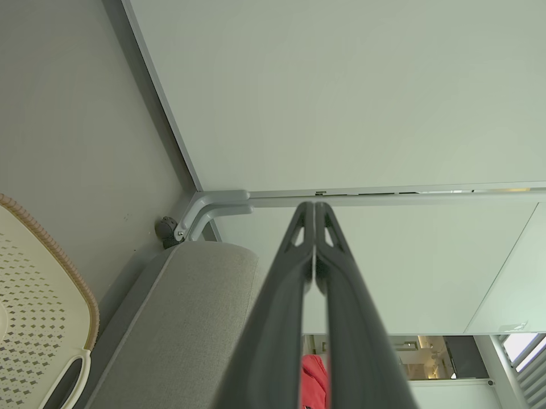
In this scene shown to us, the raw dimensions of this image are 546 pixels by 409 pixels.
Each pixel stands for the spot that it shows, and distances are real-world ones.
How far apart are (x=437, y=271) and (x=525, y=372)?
383.3 centimetres

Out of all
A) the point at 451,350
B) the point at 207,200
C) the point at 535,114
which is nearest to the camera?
the point at 535,114

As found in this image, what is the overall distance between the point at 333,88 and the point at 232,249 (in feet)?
1.58

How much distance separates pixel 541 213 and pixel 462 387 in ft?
13.14

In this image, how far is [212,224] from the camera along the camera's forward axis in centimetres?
108.0

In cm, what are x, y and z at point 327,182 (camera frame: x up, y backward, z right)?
(7.1, -88.3, 17.5)

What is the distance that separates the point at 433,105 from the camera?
0.67 metres

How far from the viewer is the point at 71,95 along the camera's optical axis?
23.28 inches

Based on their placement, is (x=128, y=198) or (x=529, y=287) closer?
(x=128, y=198)

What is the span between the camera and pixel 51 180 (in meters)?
0.55

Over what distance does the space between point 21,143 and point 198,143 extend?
417 mm

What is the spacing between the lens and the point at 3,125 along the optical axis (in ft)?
1.55

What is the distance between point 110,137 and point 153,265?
0.32m

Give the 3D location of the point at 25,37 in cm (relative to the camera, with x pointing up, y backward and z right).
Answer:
(28.9, -50.0, -42.8)

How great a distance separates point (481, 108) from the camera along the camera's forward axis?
655 mm

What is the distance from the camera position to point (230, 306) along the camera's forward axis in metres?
0.60

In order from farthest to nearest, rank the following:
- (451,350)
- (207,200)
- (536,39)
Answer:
(451,350), (207,200), (536,39)

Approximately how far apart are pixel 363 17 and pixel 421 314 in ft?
4.39

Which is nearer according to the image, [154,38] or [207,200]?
[154,38]

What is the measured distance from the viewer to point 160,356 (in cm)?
52.3

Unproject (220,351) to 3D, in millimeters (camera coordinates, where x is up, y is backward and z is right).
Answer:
(-270, -532, -95)

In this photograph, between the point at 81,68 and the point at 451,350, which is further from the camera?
the point at 451,350

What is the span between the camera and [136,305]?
2.065ft
